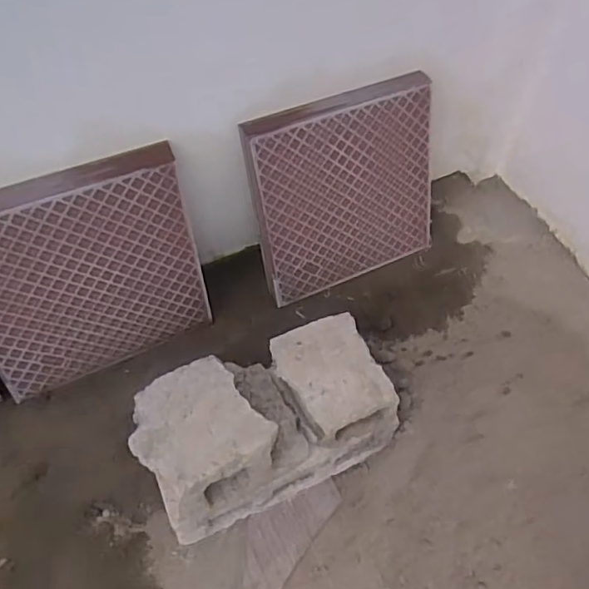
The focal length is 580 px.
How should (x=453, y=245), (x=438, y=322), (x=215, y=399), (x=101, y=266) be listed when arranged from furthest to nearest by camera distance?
(x=453, y=245)
(x=438, y=322)
(x=101, y=266)
(x=215, y=399)

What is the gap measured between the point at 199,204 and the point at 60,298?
29.3cm

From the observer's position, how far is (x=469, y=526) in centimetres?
89.5

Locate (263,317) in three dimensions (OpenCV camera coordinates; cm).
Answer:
(-6.4, 4.7, 120.7)

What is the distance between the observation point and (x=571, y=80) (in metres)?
1.040

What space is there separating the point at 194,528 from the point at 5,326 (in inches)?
17.70

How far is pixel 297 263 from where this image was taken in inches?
45.94

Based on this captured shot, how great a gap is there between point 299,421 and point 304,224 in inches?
15.00

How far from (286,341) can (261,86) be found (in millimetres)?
430

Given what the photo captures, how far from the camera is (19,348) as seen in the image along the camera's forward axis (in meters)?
1.004

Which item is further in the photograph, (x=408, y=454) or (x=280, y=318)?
(x=280, y=318)

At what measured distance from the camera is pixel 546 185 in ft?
4.154

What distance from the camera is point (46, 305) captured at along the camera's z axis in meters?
0.984

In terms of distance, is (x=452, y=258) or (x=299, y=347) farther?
(x=452, y=258)

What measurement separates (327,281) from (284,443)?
40.3 cm

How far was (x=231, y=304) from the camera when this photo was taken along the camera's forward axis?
4.456 ft

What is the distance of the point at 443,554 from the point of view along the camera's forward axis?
2.968ft

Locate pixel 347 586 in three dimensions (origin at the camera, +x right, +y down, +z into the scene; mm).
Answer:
(82, 452, 912)

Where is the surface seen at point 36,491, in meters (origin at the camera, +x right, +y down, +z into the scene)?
(-0.433, 0.330, 0.994)

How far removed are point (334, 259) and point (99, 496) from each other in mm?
615

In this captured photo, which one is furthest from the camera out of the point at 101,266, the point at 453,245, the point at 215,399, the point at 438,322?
the point at 453,245

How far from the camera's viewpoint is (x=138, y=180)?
3.028 feet

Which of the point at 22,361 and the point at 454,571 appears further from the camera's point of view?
the point at 22,361
